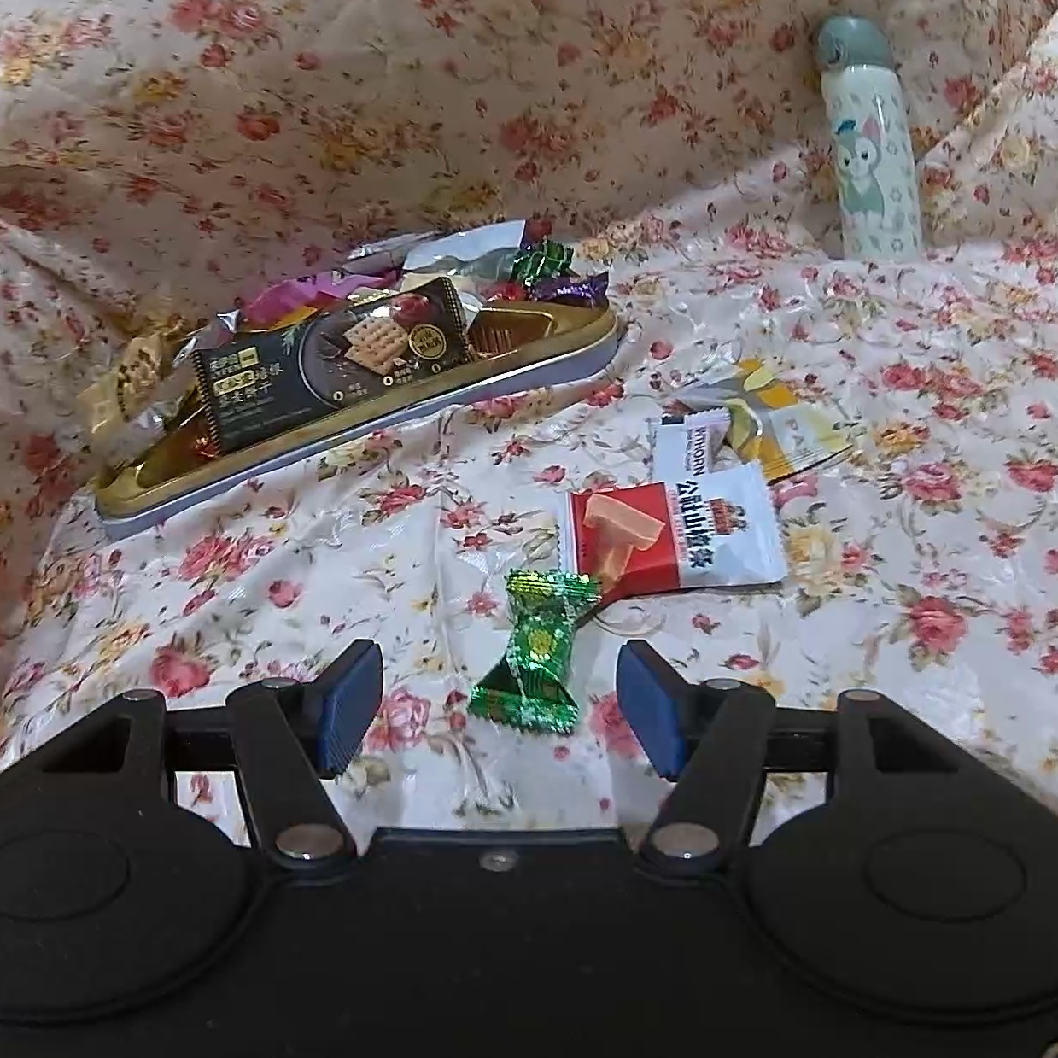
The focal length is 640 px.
Estimate the distance from the camera to the red-and-white snack packet at (699,531). Give it in mm.

212 millimetres

